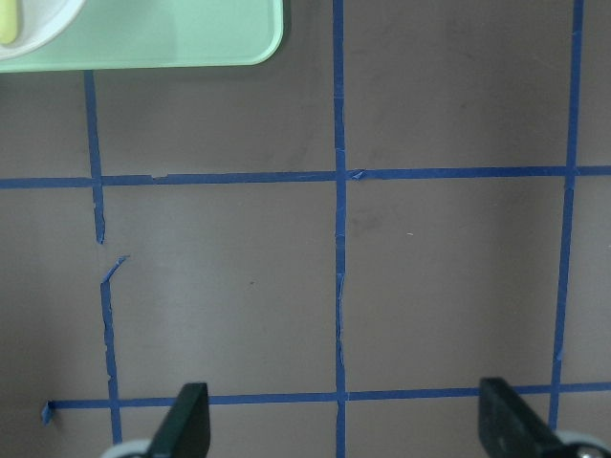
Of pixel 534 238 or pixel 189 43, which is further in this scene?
pixel 534 238

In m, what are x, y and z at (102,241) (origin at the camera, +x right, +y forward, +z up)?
(-0.209, 0.458, -0.013)

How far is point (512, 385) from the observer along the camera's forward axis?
499mm

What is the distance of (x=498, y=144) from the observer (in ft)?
1.488

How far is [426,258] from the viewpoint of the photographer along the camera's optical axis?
47.1cm

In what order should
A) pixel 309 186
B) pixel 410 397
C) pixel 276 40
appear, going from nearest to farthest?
pixel 276 40 < pixel 309 186 < pixel 410 397

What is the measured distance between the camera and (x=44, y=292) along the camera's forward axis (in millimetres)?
464

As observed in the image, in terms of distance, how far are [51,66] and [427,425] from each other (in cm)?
54.3

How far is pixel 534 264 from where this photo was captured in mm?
476

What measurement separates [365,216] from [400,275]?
75mm

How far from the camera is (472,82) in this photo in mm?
443

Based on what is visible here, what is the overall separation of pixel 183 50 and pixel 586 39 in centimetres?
39.8

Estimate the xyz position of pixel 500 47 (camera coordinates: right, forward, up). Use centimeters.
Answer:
(19.3, 43.8, 18.0)

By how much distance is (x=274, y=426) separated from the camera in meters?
0.498

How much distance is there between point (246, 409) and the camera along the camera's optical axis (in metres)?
0.494

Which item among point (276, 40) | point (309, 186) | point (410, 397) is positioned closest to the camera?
point (276, 40)

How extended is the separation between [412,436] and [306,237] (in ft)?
0.859

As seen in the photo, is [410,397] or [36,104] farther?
[410,397]

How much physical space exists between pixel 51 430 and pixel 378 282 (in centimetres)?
39.7

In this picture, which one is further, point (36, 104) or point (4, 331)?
point (4, 331)

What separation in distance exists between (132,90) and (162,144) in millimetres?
58

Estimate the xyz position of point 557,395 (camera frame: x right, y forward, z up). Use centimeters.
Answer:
(28.8, 50.2, -19.0)

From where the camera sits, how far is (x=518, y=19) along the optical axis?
17.07 inches
